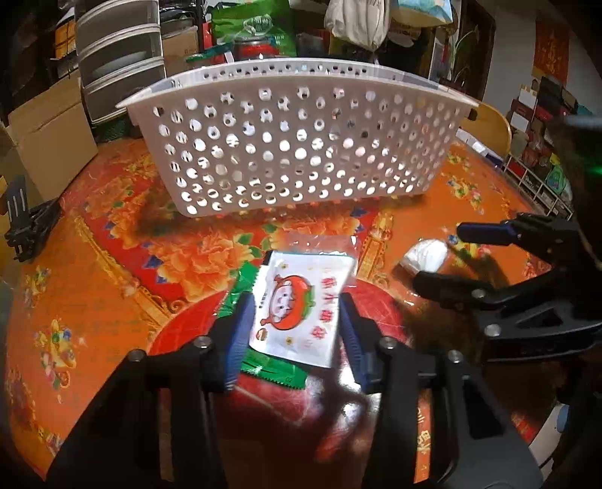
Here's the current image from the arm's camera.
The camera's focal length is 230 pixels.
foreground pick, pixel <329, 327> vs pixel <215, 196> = Pixel <329, 327>.
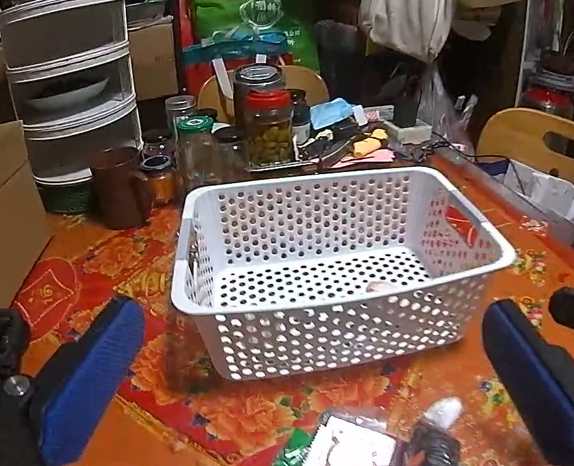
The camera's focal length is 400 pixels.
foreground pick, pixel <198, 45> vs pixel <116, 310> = Pixel <116, 310>.
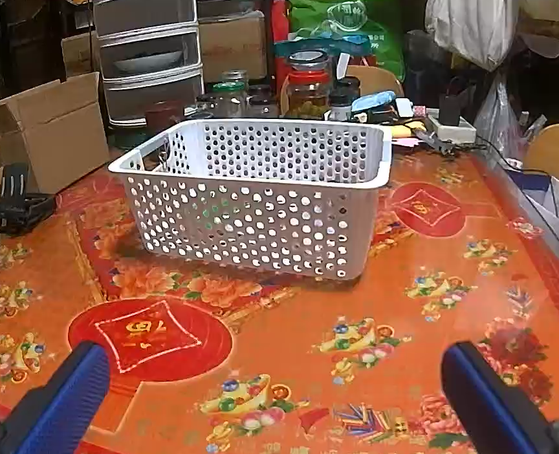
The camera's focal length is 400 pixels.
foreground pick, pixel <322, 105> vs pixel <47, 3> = Pixel <322, 105>.
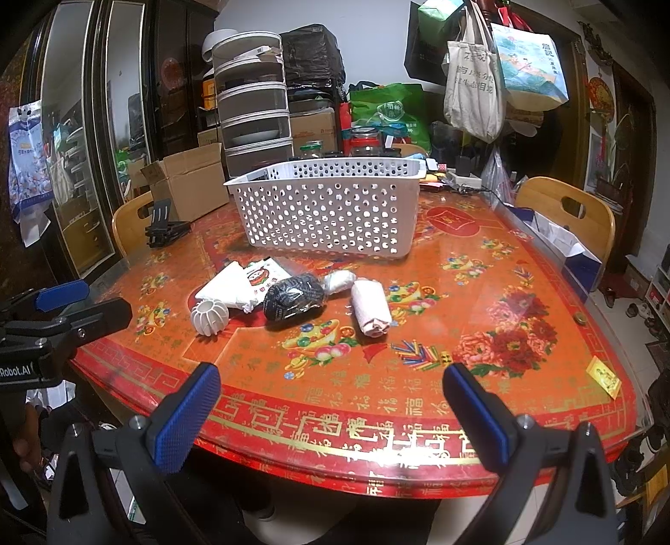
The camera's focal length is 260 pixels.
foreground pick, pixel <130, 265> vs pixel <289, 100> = Pixel <130, 265>.
